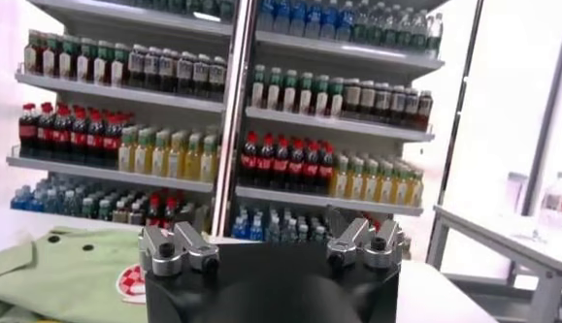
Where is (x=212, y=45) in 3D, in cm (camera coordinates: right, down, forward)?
(-34.9, -58.7, 162.2)

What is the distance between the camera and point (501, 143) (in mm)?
2203

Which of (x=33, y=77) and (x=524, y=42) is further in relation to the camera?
(x=524, y=42)

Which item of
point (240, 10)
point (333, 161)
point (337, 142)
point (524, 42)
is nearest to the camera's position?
point (240, 10)

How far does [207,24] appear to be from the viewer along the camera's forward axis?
4.675ft

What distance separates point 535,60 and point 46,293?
9.059 ft

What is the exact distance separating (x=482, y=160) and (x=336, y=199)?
53.43 inches

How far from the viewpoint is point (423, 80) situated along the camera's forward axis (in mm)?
1756

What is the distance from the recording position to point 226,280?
15.3cm

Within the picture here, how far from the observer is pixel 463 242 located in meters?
2.271

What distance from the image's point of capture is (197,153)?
1.452m

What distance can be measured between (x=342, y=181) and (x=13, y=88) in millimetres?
2157

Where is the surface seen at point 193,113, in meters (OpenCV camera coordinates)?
(-0.467, -0.258, 1.711)

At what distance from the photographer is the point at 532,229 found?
116.5cm

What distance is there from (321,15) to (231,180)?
2.822 ft

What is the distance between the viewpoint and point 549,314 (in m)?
0.824

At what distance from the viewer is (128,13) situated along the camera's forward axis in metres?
1.390

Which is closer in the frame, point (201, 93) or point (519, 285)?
point (201, 93)

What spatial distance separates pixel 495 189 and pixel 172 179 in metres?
2.134

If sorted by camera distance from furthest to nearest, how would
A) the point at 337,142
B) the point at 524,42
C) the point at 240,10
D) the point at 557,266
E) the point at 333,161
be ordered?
the point at 524,42 > the point at 337,142 > the point at 333,161 > the point at 240,10 > the point at 557,266

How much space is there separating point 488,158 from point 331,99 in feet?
4.595

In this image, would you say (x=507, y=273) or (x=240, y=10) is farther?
(x=507, y=273)

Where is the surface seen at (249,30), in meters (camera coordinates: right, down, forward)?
(-0.128, -0.533, 1.314)
